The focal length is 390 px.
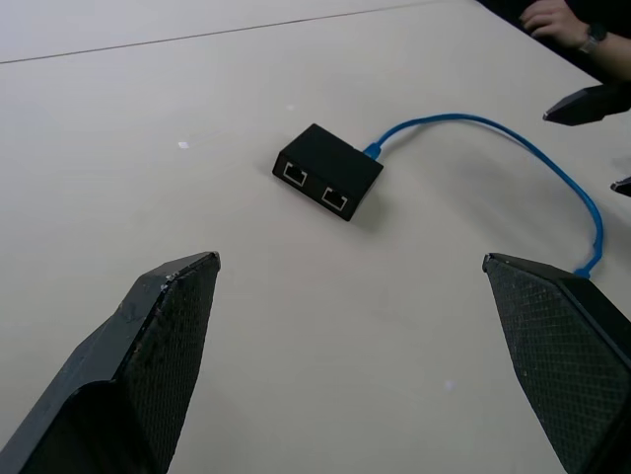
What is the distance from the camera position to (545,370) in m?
0.074

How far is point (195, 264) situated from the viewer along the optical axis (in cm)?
8.8

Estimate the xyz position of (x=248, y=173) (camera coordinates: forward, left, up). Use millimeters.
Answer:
(233, 39, 38)

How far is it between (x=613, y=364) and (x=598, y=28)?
1.014 meters

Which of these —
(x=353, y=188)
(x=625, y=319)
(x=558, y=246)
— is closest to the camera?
(x=625, y=319)

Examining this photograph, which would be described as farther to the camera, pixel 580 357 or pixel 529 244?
pixel 529 244

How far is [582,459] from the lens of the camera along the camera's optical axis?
2.55 inches

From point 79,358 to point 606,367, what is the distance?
0.271ft

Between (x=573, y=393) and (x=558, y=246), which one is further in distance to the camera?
(x=558, y=246)

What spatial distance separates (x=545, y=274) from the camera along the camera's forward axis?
7.8 centimetres

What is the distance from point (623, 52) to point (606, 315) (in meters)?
0.969

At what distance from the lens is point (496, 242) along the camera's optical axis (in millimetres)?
269

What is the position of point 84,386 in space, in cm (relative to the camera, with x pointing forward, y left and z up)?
(5.4, 3.3, -2.1)

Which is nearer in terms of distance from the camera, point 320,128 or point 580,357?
point 580,357

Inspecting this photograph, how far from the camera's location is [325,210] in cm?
23.4

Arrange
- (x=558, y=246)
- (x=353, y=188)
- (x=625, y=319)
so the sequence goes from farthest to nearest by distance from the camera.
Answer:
(x=558, y=246), (x=353, y=188), (x=625, y=319)

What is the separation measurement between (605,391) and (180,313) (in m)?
0.073

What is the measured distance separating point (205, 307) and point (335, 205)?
5.81 inches

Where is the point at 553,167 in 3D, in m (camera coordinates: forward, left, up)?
(0.358, -0.223, 0.065)

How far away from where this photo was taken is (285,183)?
0.237m

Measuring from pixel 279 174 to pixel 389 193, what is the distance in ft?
0.255

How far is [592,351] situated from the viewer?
6.3cm

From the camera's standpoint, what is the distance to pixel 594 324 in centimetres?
6.4
